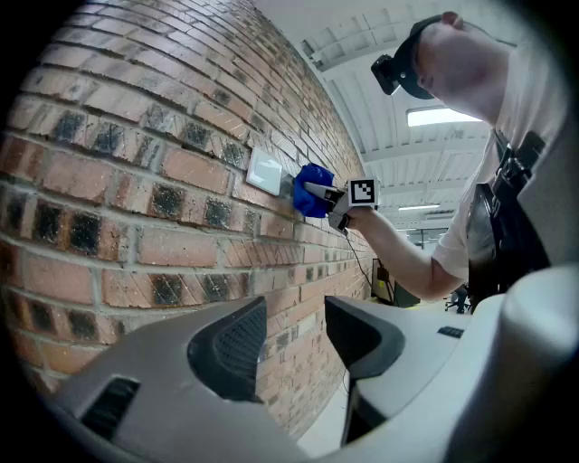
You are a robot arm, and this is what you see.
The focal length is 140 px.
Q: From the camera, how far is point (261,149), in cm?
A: 29.2 cm
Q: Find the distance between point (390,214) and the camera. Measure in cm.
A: 380.8 cm
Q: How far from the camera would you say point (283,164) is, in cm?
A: 35.8 cm
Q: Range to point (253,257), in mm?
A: 268 mm
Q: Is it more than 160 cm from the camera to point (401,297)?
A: no
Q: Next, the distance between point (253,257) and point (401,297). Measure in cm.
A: 146.4 cm
